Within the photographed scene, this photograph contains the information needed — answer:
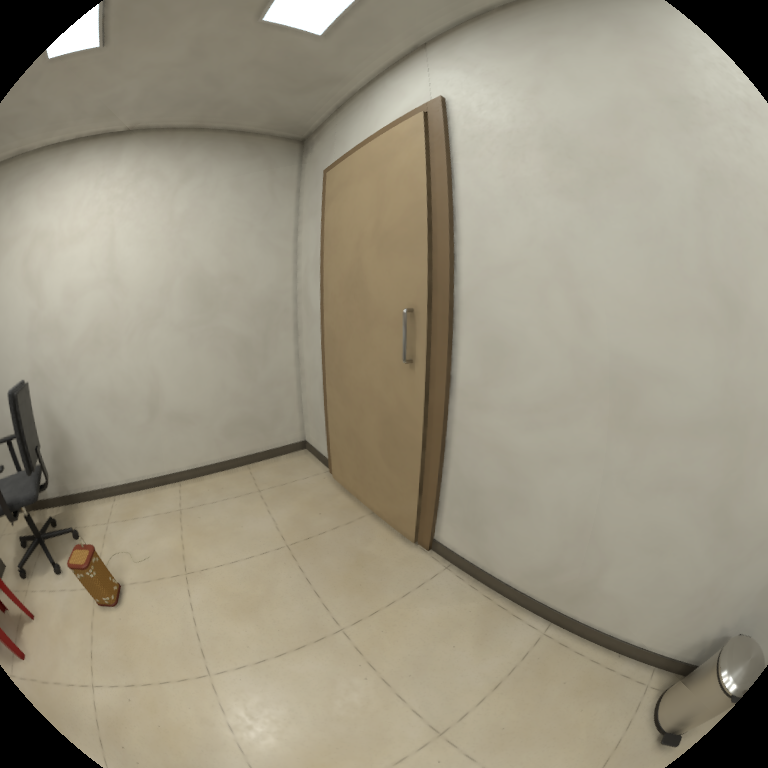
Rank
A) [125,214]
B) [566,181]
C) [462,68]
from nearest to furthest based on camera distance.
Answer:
1. [566,181]
2. [462,68]
3. [125,214]

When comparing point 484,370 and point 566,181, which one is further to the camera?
point 484,370

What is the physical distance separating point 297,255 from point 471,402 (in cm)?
169.9

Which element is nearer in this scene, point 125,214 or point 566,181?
point 566,181

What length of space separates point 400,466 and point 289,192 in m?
2.052

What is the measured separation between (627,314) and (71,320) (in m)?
2.634

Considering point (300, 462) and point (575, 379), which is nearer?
point (575, 379)

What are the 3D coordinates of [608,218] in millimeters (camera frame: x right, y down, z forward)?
(593, -437, 502)

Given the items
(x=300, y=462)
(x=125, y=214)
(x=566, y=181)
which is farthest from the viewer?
(x=300, y=462)

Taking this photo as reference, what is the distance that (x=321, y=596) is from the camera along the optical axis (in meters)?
0.974

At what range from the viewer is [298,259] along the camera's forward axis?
76.09 inches

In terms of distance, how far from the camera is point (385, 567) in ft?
3.803

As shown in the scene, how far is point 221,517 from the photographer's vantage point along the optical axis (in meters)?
1.393

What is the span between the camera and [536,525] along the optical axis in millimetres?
820

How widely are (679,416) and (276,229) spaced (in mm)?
2369

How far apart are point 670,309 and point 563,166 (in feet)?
1.627

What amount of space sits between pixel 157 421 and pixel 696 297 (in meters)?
2.606

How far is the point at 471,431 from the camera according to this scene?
100.7cm

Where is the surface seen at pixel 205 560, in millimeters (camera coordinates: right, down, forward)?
(-897, 887, 1053)

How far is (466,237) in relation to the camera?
2.870 ft

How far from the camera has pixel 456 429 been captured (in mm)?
1062

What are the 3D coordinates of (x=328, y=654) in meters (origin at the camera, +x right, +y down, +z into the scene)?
(-0.202, 0.983, 0.699)

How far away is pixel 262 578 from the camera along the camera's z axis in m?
1.026
